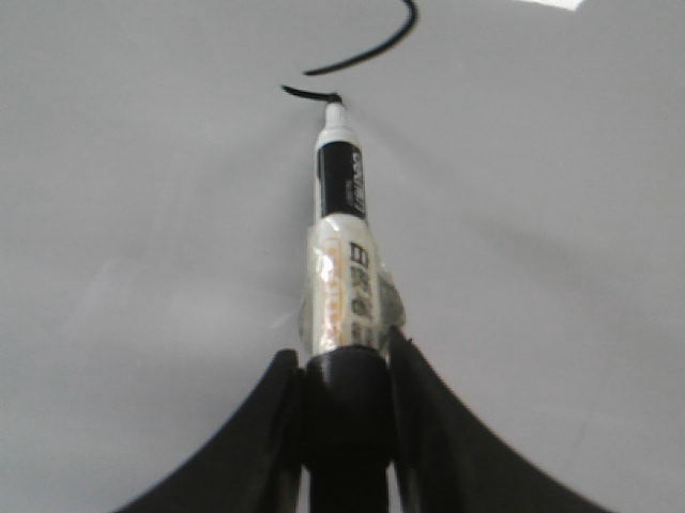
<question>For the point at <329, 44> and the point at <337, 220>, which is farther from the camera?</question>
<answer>That's the point at <329, 44>.</answer>
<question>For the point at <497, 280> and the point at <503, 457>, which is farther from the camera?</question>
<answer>That's the point at <497, 280>.</answer>
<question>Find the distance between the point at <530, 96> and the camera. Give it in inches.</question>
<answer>It's 7.6 in away.</answer>
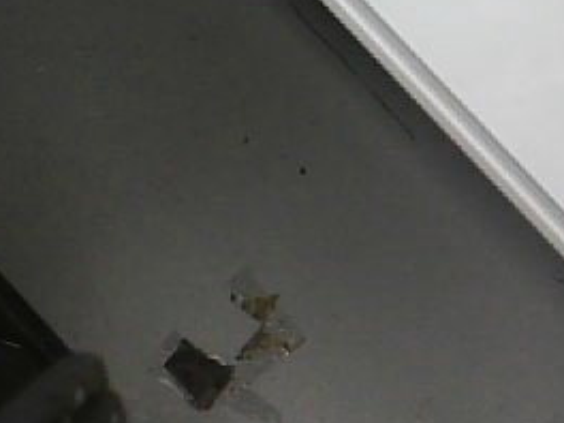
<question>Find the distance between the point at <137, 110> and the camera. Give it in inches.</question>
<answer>It's 41.1 in away.</answer>
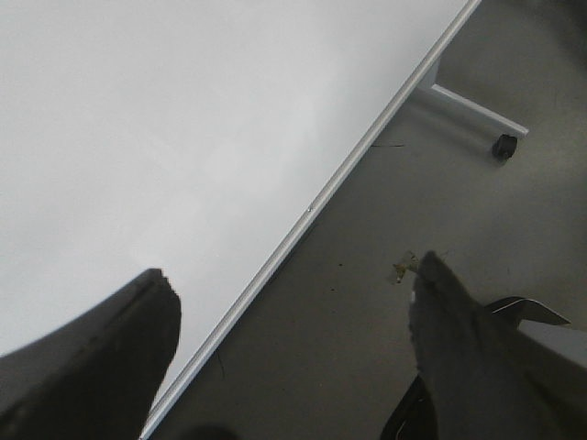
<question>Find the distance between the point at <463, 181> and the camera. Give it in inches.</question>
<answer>It's 44.6 in away.</answer>
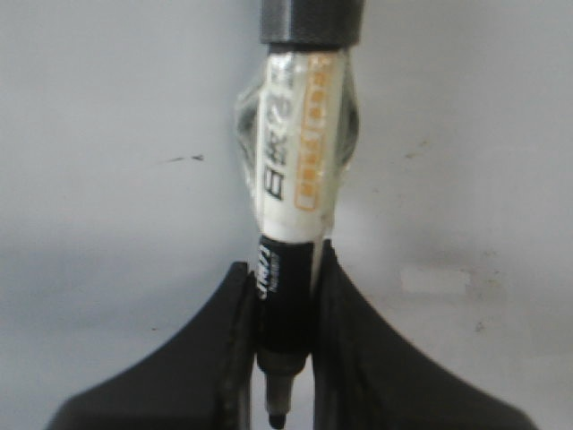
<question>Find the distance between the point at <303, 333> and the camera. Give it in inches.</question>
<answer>It's 3.9 in away.</answer>
